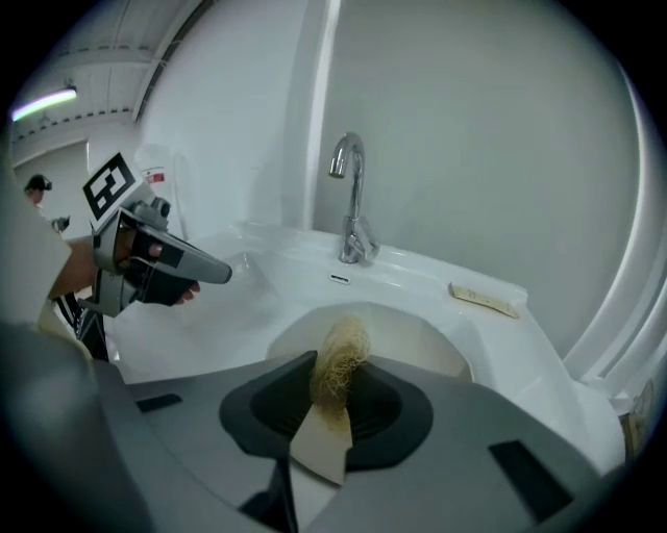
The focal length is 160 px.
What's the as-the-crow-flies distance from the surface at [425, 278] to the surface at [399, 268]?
around 67mm
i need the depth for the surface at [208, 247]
around 418mm
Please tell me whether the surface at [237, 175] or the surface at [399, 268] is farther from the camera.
the surface at [237, 175]
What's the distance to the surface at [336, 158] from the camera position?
around 184mm
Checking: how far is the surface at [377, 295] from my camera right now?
around 335mm
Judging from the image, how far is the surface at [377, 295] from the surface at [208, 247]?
around 509mm
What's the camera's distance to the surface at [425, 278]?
around 341mm
